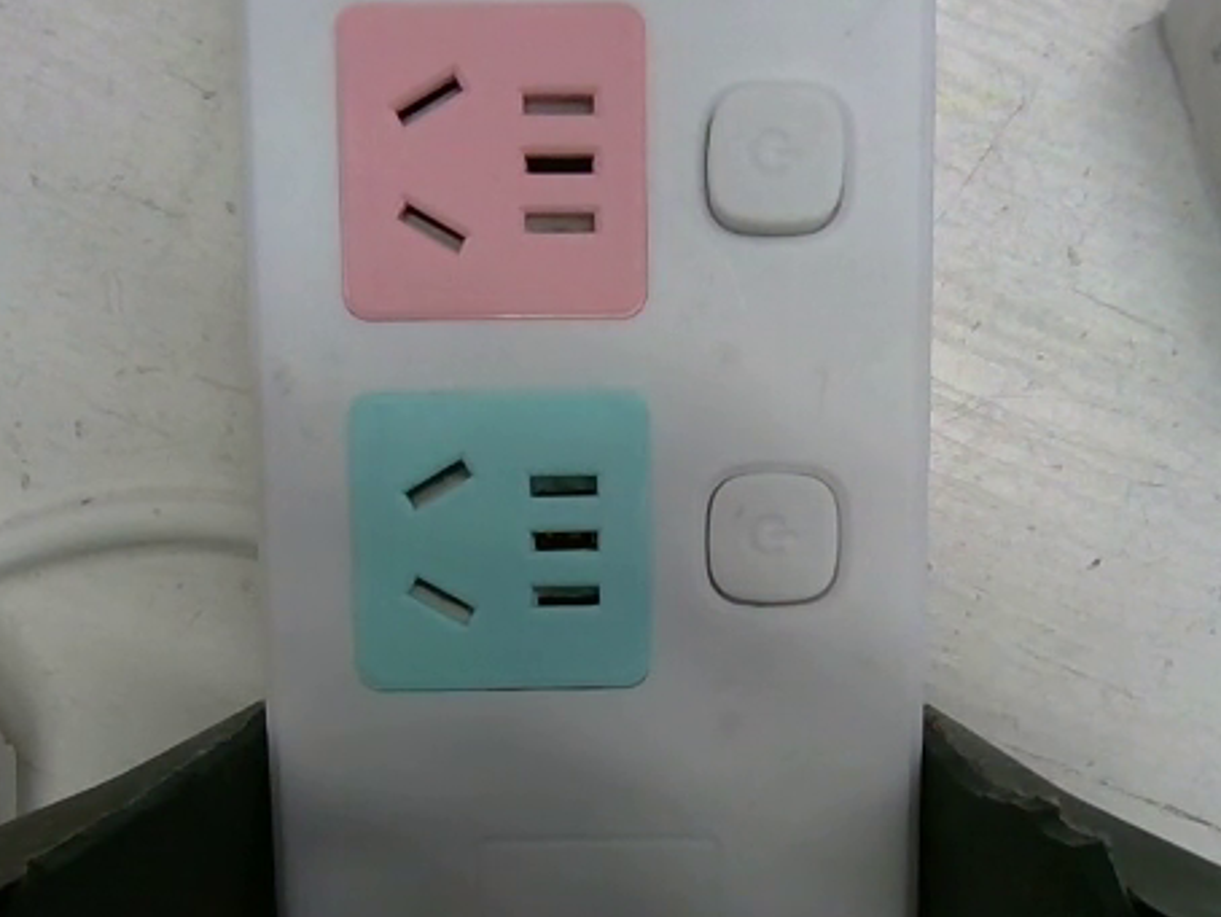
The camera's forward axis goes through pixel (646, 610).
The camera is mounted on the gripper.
1. Where is the teal socket located with respect to the camera? Answer as x, y, z in inches, with axes x right, y down, z forward.
-0.7, -0.5, 4.7
2. Report the vector from the camera to the power strip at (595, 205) as three numbers in inches, with axes x right, y down, z forward.
-0.2, -1.8, 4.6
